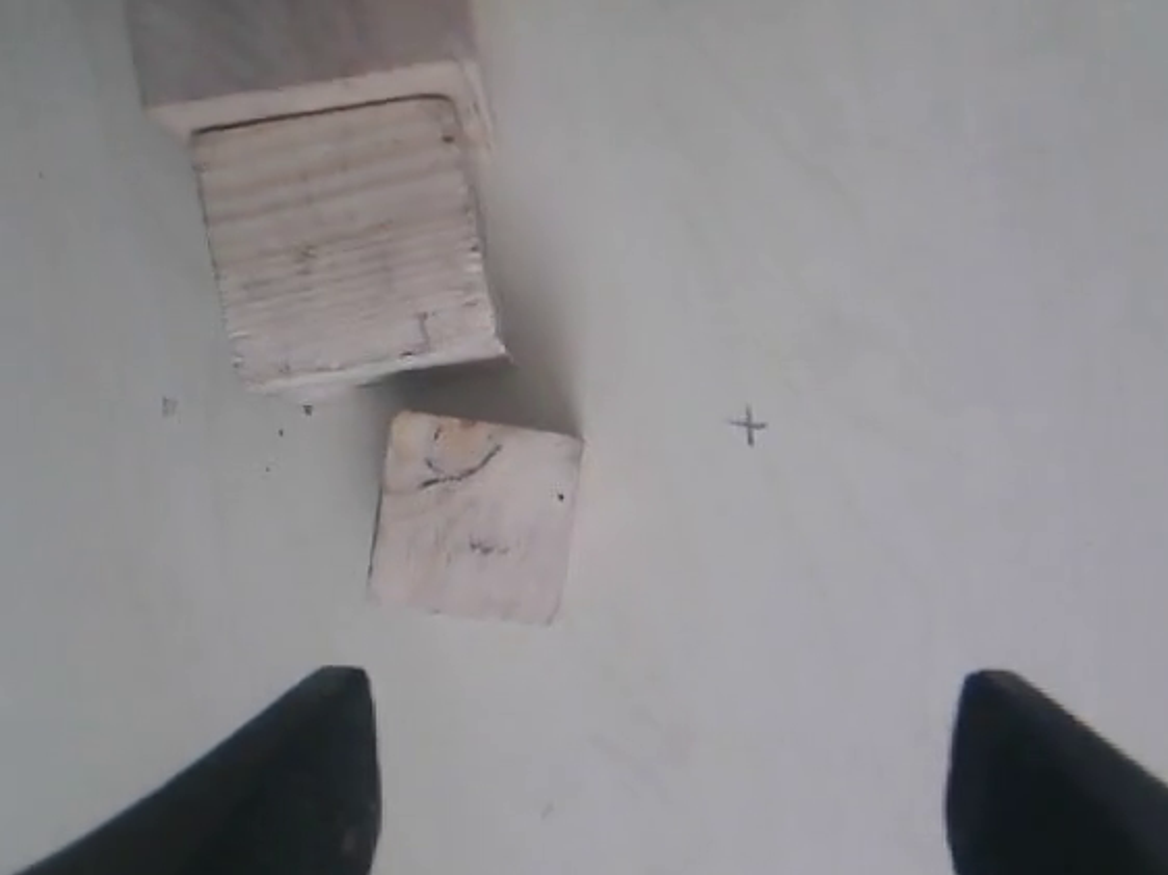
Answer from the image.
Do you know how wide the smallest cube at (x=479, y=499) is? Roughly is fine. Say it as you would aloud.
Thirty-eight millimetres.
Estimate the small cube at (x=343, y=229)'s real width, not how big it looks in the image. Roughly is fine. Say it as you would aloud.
Forty-nine millimetres.
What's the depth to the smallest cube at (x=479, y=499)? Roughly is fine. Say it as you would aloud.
Two hundred four millimetres.
